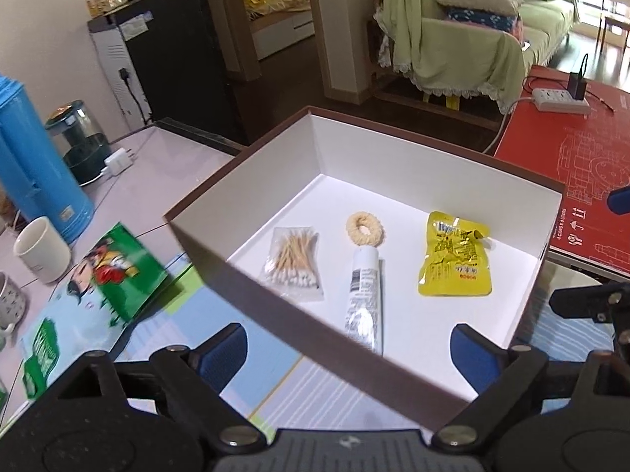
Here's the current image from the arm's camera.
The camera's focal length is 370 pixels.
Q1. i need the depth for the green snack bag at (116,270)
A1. about 38.1 cm

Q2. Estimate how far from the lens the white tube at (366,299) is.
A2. about 37.9 cm

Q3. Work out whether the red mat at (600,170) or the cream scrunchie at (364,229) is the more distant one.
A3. the red mat

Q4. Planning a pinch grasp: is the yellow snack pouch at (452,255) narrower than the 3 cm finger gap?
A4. no

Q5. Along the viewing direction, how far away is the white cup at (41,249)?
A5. about 42.7 cm

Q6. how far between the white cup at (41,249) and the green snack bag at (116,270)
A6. about 20.3 cm

